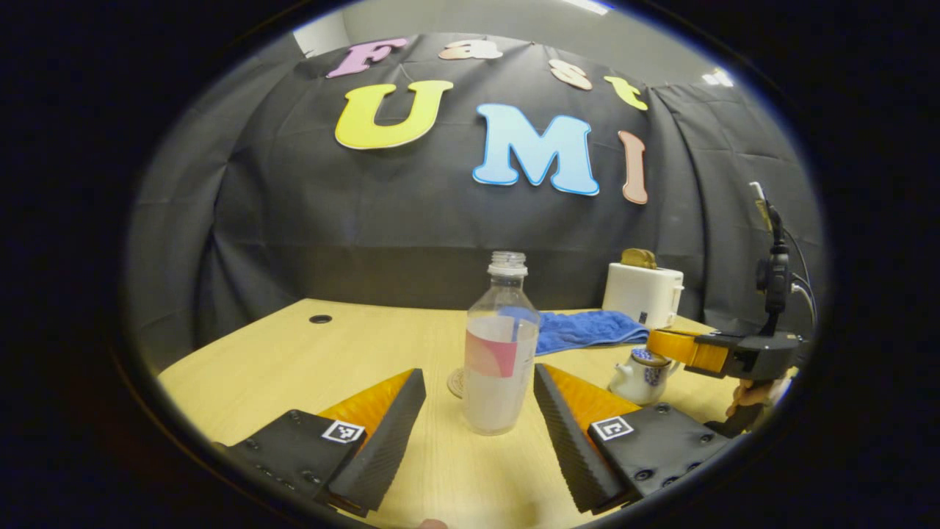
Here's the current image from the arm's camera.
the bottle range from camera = 17.2cm
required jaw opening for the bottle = 5.8cm
